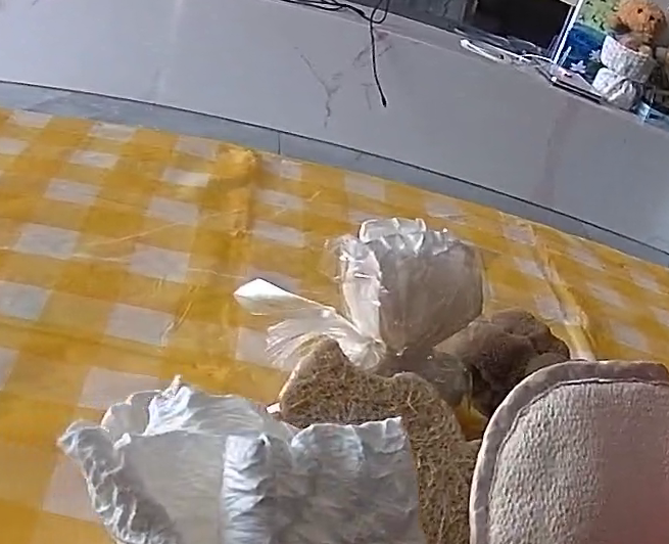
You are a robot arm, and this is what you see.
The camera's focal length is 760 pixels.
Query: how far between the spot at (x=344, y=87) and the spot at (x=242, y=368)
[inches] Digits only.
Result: 56.3
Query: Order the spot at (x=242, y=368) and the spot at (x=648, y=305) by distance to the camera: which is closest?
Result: spot at (x=242, y=368)
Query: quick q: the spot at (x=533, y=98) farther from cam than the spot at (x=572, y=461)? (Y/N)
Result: Y
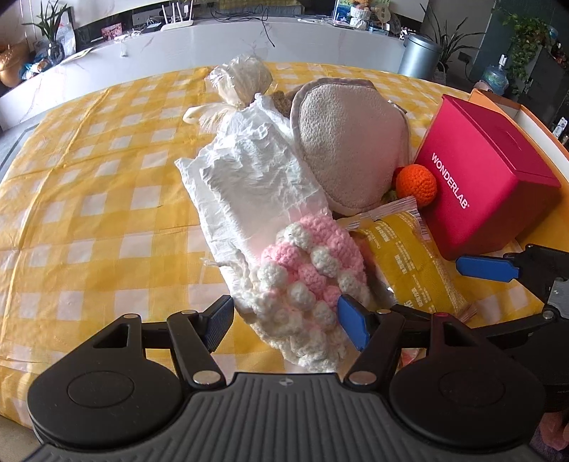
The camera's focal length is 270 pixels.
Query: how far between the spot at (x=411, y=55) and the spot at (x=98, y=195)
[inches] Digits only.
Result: 73.0
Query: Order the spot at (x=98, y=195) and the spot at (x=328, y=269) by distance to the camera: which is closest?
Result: spot at (x=328, y=269)
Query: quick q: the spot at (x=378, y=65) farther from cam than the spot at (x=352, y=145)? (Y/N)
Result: Y
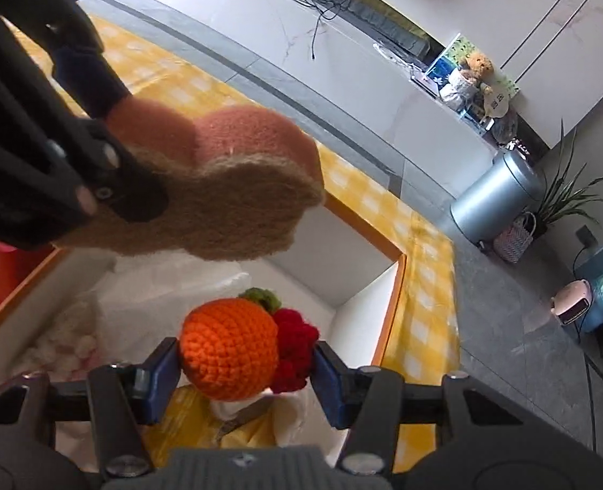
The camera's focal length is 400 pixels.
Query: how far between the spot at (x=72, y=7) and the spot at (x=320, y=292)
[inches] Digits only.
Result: 13.7
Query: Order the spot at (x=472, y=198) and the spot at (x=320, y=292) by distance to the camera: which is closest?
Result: spot at (x=320, y=292)
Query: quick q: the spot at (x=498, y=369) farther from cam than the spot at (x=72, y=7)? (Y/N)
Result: Y
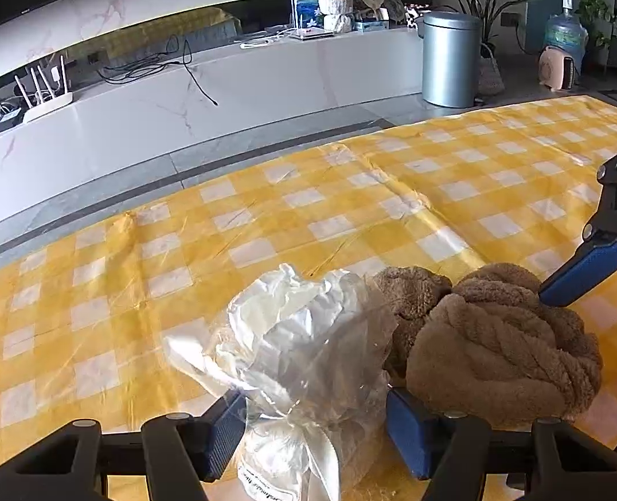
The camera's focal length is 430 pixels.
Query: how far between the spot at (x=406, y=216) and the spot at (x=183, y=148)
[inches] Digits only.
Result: 52.6
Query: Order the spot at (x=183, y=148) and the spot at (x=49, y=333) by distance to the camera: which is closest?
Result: spot at (x=49, y=333)
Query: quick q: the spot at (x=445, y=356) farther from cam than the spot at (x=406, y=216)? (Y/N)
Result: N
